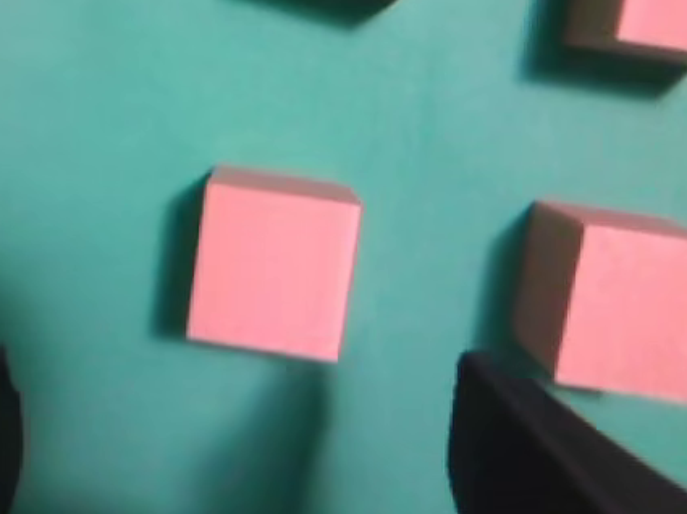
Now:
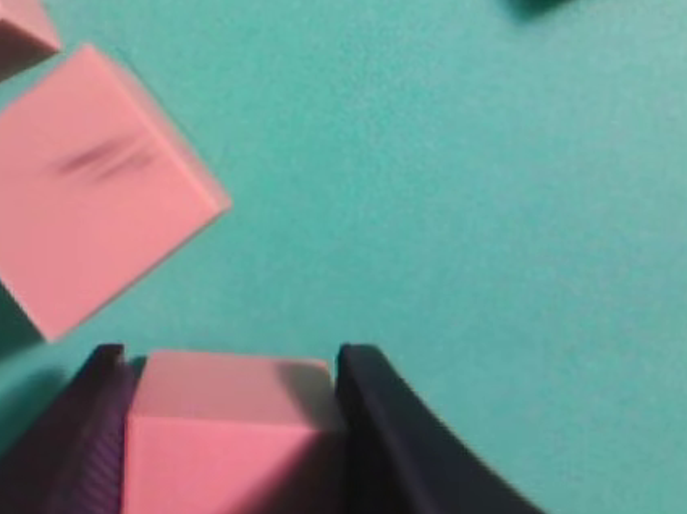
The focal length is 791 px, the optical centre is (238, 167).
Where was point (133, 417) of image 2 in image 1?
moved
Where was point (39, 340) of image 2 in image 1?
out of view
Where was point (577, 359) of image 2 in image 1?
out of view
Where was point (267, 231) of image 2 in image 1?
out of view
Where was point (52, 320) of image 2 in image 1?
out of view
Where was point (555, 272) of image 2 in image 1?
out of view
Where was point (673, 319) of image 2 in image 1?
out of view
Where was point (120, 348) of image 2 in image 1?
on the gripper
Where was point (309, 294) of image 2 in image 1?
out of view
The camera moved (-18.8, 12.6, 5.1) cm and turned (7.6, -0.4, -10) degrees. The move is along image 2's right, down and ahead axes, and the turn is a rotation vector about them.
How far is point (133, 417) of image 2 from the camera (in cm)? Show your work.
In image 1: it moved, so can't triangulate
Estimated depth ≈ 10.1 cm
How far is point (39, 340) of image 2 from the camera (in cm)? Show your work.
In image 1: out of view, so can't triangulate
Estimated depth ≈ 13.9 cm
